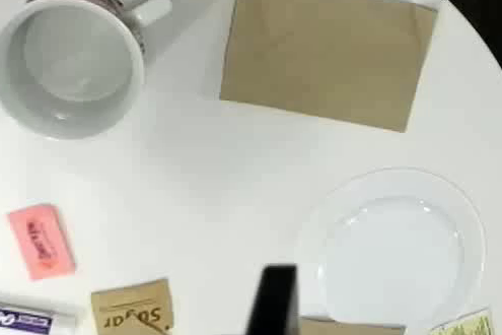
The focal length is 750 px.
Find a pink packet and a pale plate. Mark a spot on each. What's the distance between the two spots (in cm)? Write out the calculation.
Pink packet: pixel (42, 241), depth ≈ 59.4 cm
Pale plate: pixel (392, 257), depth ≈ 67.7 cm
Offset in the image plane ≈ 28.4 cm
Depth offset = 67.7 - 59.4 = 8.3 cm
Distance = sqrt(offset in the image plane^2 + depth offset^2) = sqrt(28.4^2 + 8.3^2) = 29.6 cm
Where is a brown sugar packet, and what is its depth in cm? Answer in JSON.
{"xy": [133, 306], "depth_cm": 63.5}
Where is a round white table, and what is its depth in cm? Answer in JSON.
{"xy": [210, 176], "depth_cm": 60.8}
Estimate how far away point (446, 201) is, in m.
0.669
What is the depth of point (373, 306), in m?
0.692
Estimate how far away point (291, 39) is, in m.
0.575
